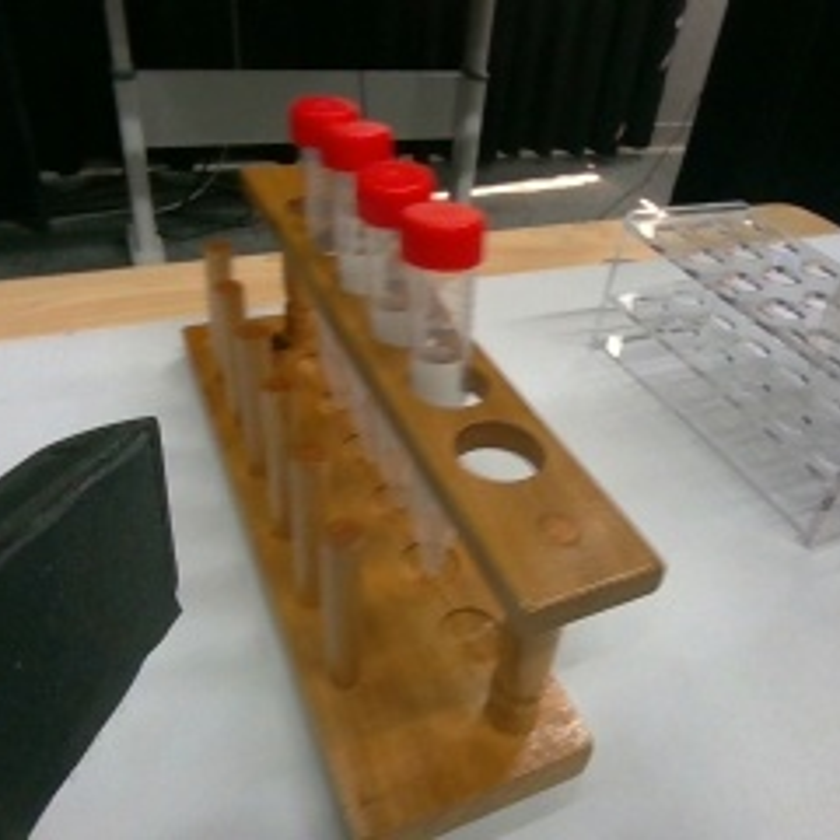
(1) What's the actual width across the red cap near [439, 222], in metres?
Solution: 0.018
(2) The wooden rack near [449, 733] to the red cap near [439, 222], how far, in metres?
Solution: 0.131
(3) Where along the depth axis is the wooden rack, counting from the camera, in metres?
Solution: 0.202
